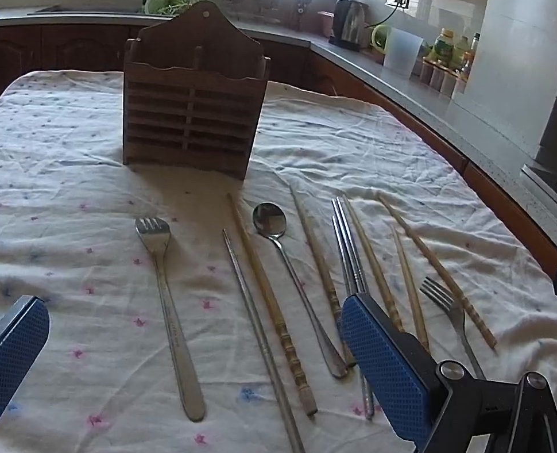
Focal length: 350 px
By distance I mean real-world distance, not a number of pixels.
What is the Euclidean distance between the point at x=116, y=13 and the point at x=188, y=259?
1.241 m
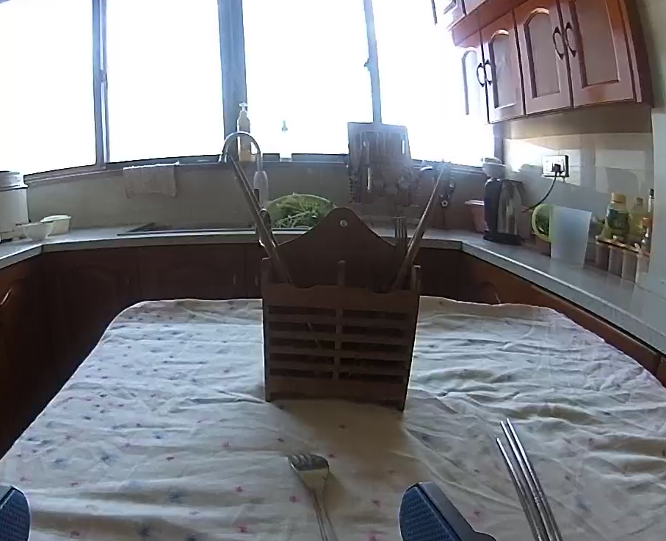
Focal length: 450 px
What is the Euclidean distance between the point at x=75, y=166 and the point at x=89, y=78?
0.481 m
